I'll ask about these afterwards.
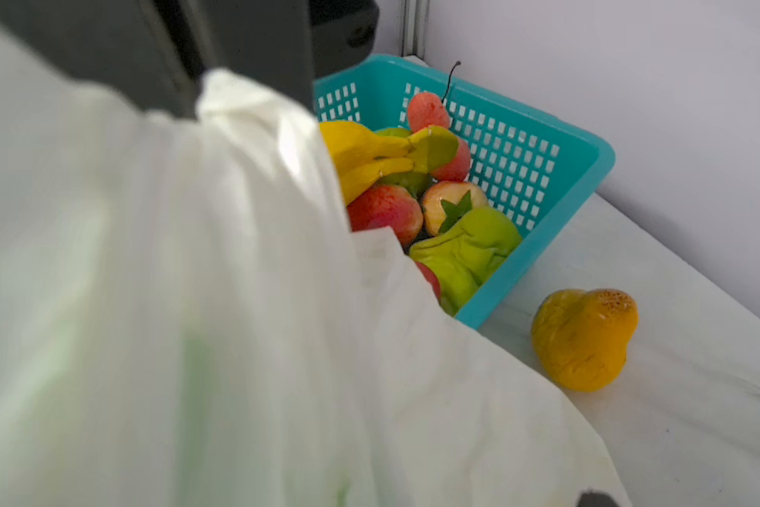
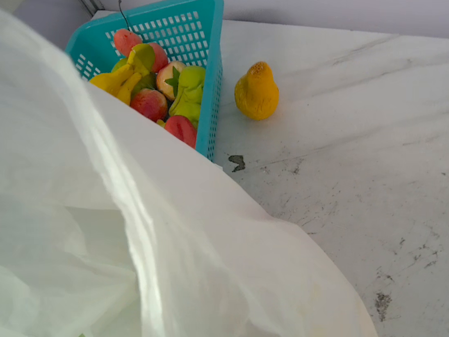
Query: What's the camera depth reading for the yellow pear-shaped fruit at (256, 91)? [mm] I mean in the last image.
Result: 375 mm.
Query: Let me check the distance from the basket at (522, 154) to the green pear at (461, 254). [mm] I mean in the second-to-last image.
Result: 123 mm.
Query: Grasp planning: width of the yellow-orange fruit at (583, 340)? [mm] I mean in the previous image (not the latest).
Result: 64 mm.
